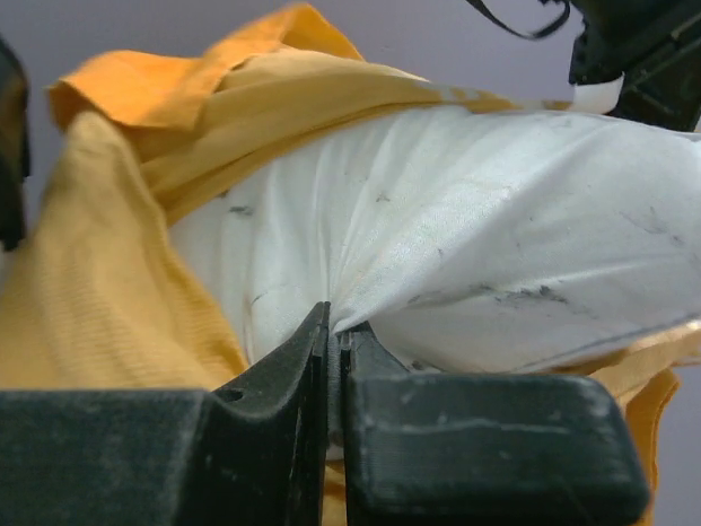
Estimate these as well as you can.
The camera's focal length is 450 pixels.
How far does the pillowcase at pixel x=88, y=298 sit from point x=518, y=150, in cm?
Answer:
About 16.4 centimeters.
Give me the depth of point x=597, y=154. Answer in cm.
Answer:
About 15.2 centimeters.
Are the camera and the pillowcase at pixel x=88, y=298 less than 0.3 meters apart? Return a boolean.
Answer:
True
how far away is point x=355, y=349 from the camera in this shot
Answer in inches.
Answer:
About 3.9 inches.
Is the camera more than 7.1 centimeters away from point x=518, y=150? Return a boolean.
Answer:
True
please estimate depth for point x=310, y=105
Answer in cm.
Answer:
About 20.2 centimeters.
